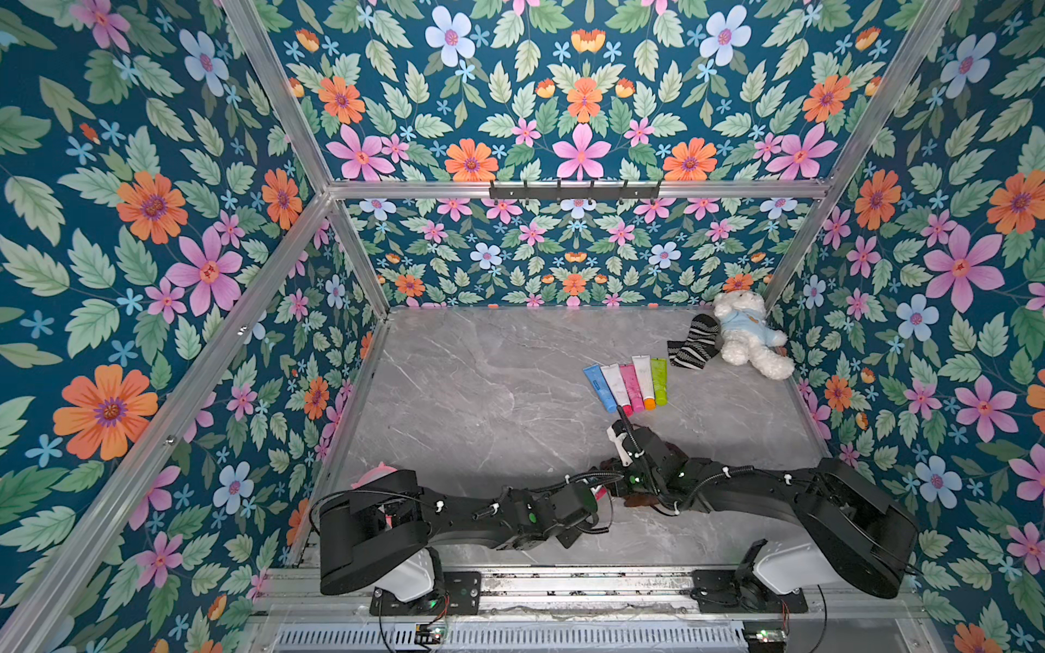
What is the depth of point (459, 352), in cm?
112.3
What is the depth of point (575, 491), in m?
0.65
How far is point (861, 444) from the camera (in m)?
0.89
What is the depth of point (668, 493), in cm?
66.6
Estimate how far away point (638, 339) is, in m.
1.15
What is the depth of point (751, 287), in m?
1.20
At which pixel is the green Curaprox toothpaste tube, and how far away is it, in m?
(659, 365), 1.080 m
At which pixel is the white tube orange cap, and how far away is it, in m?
(643, 364), 1.082 m
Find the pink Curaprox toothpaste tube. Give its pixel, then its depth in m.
(629, 372), 1.064 m
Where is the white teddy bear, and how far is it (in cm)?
(748, 339), 104.4 cm
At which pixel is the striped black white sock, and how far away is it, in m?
(704, 339), 1.121 m
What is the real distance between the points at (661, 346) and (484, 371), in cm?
50.1
